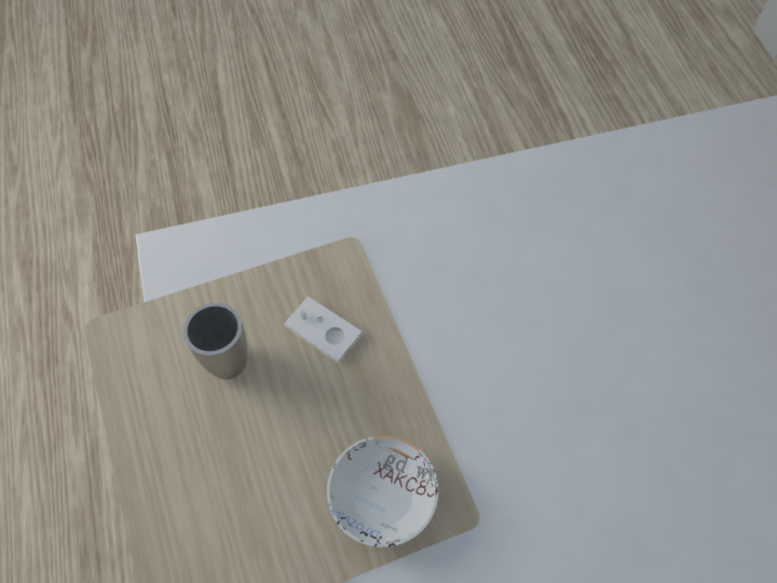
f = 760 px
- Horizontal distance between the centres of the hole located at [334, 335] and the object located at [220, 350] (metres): 0.116 m
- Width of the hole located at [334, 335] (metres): 0.021 m
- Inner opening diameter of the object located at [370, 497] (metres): 0.099 m
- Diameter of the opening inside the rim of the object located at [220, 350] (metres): 0.049 m
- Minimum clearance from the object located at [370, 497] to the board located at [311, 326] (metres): 0.099 m
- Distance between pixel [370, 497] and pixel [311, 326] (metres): 0.194 m
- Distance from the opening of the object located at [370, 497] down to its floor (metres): 0.022 m
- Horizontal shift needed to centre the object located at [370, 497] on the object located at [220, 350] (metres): 0.217 m
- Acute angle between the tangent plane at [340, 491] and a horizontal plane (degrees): 43°
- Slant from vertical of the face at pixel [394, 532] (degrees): 49°
